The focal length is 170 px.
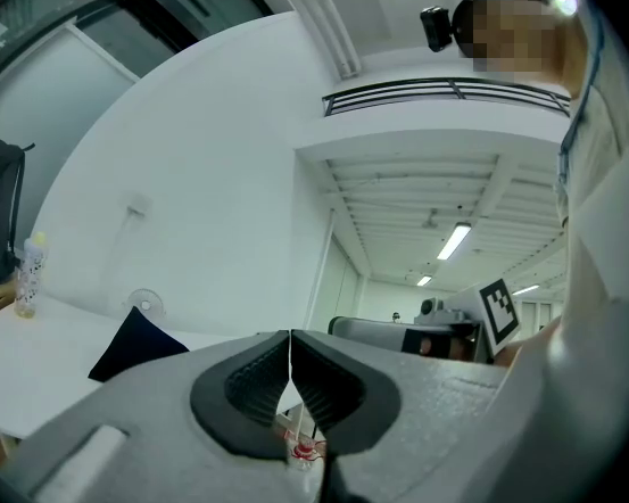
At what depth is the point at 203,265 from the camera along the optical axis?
0.825 m

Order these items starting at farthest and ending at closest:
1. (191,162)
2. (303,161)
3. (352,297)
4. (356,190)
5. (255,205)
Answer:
(352,297), (356,190), (303,161), (255,205), (191,162)

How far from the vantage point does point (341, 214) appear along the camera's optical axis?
278.7 centimetres

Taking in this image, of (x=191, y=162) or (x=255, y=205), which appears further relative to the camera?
(x=255, y=205)

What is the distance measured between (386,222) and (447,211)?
38.84 inches

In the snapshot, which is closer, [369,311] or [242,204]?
[242,204]

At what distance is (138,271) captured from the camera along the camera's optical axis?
52.3 centimetres

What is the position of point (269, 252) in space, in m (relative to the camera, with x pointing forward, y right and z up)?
(1.329, -0.361, -0.005)

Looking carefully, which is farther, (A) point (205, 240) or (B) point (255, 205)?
(B) point (255, 205)

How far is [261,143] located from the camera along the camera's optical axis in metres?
1.130

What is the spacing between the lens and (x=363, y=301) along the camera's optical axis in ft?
16.966

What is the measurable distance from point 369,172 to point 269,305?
75.20 inches

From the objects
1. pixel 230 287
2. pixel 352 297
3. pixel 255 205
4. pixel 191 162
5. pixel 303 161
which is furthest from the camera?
pixel 352 297

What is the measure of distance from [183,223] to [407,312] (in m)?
5.685

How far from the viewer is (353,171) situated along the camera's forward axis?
81.47 inches

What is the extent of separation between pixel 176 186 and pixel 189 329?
0.763m

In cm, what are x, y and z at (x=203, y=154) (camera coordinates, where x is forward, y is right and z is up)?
(74.5, -60.2, 54.1)

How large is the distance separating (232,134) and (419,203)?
2358mm

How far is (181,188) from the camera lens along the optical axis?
674 millimetres

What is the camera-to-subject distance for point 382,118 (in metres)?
1.265

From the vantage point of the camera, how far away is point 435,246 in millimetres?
3046

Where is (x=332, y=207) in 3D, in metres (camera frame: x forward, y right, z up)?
(2.510, 0.276, 0.650)

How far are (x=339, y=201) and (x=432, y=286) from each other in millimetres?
4303
